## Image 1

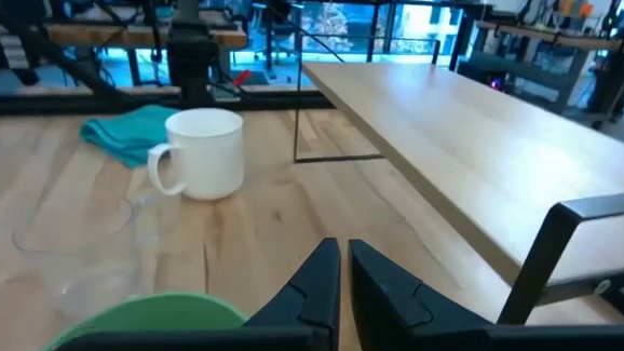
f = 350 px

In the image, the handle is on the left.
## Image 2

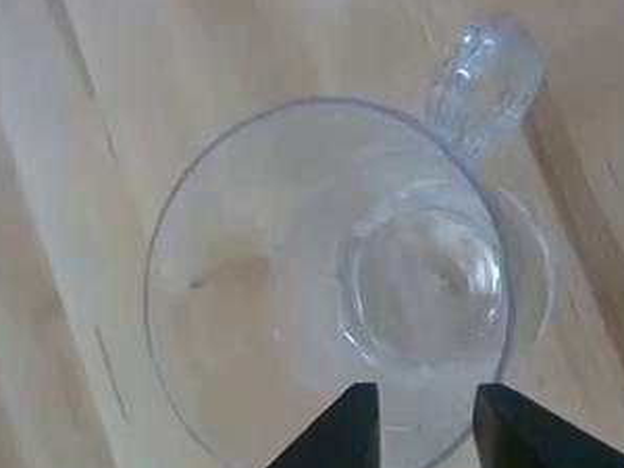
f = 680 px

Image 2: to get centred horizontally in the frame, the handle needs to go left.
